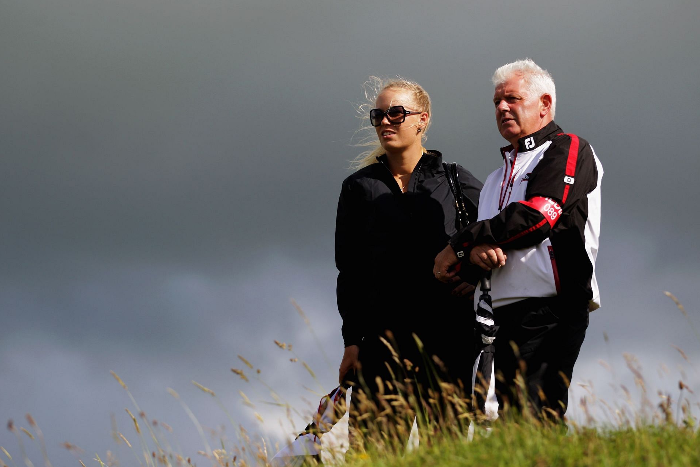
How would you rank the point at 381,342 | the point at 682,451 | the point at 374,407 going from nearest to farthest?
1. the point at 682,451
2. the point at 374,407
3. the point at 381,342

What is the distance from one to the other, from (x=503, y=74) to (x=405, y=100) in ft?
6.39

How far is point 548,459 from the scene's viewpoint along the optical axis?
6.89m

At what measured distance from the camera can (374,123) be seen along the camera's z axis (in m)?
11.6

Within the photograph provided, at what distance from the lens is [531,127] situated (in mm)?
9499

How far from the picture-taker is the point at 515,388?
28.1 feet

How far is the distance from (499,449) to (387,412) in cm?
164

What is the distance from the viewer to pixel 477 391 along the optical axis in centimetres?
887

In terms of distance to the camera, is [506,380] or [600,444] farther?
[506,380]

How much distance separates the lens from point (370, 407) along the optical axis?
1016 centimetres

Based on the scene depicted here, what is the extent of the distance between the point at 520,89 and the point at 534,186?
106cm

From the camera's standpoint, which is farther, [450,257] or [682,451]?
[450,257]

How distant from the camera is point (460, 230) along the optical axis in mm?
10000

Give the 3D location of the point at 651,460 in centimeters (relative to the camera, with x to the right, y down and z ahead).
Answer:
(139, 105, 658)

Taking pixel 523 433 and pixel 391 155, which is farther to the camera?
pixel 391 155

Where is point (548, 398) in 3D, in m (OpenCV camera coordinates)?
(1.20, 1.00, 8.61)

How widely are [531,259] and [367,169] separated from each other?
3.57m

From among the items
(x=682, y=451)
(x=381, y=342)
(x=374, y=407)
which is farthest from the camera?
(x=381, y=342)

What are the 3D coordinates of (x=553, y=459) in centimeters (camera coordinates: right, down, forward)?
(99, 110, 694)

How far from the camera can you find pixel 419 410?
33.7 feet

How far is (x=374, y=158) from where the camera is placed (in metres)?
12.4

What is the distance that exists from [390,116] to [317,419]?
264 cm

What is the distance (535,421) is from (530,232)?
123 cm
